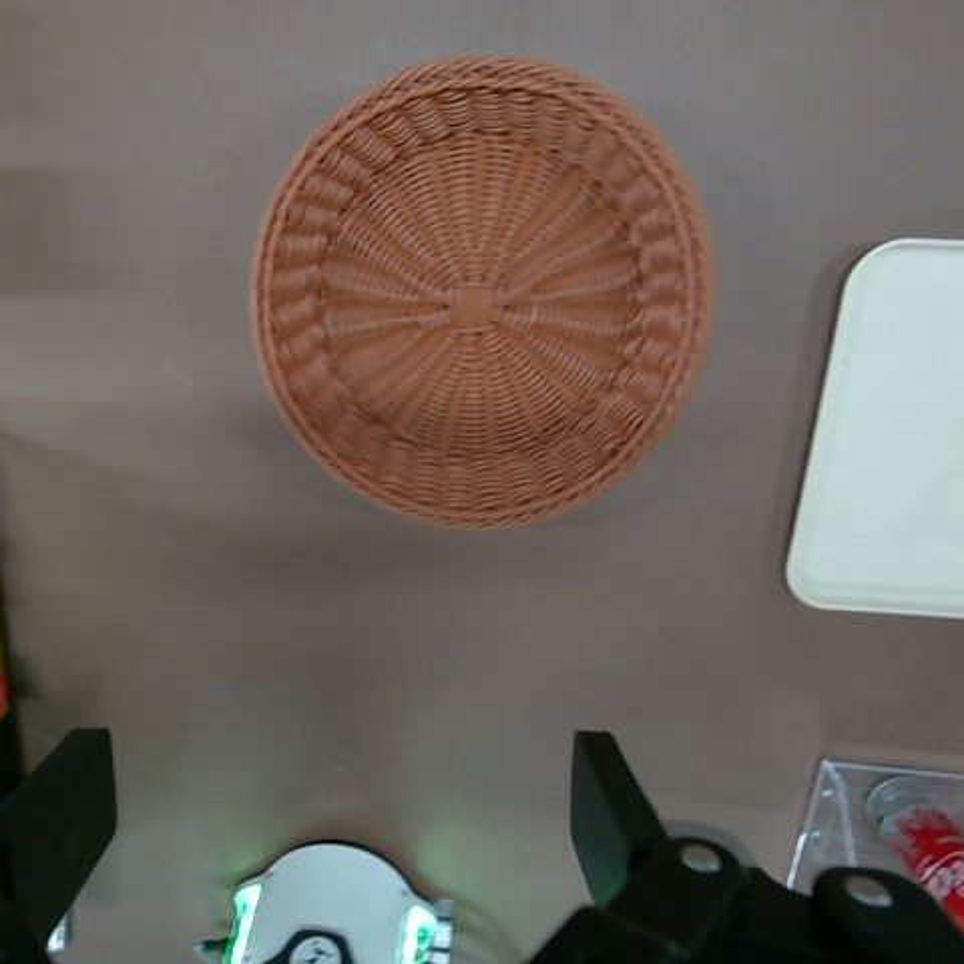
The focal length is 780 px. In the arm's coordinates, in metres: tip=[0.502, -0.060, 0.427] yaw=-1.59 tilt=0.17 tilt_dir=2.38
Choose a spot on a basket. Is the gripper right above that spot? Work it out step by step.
Basket: pixel (480, 290)
Going straight down, the gripper lands at: (451, 401)
Offset right in the picture ≈ 0.021 m
Offset up in the picture ≈ 0.076 m
Picture right, in the arm's axes = (cos(yaw), sin(yaw)) = (cos(-1.59), sin(-1.59)) = (-0.019, -1.000)
Picture up, in the arm's axes = (-sin(yaw), cos(yaw)) = (1.000, -0.019)
Move = offset right * picture right + offset up * picture up = 0.021 * (-0.019, -1.000) + 0.076 * (1.000, -0.019) = (0.076, -0.022) m
Goal = tip + move = (0.502, -0.060) + (0.076, -0.022) = (0.578, -0.082) m
Distance to move = sqrt(0.076^2 + (-0.022)^2) = 0.079 m
Lined up (within 0.02 m)? 0.079 >= 0.02, so no
